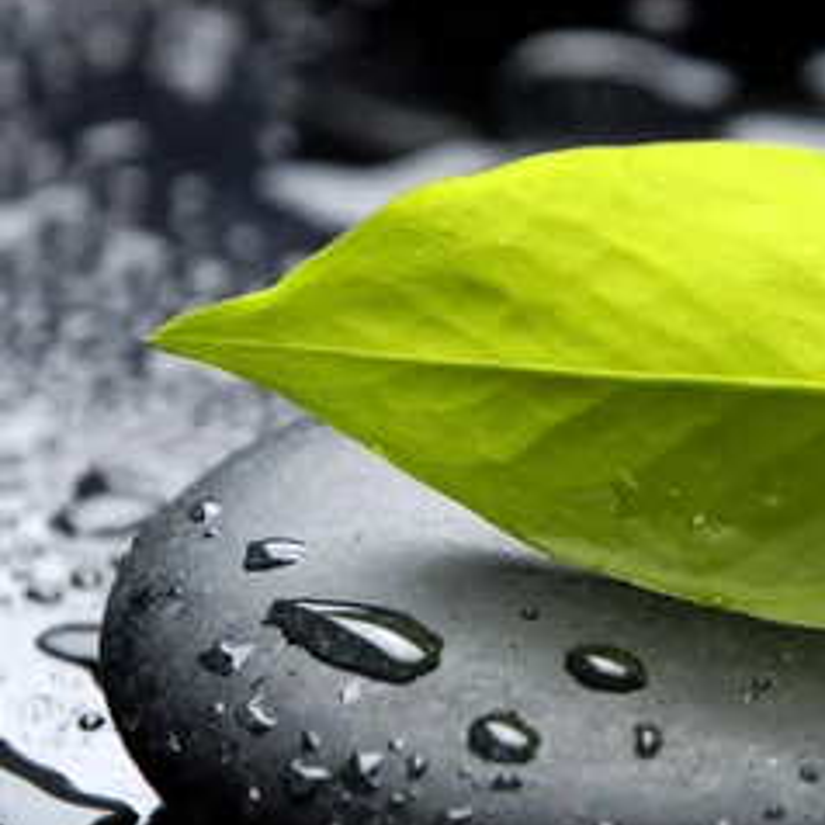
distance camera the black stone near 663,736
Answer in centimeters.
Roughly 27.5cm from the viewpoint.
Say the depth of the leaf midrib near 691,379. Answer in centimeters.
The depth is 27.1cm.
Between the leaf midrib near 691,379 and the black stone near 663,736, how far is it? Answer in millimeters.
Somewhere around 24mm.
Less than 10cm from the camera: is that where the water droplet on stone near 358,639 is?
No.
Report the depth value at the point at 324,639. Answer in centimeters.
Approximately 28.3cm.
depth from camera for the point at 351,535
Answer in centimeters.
About 29.2cm from the camera.
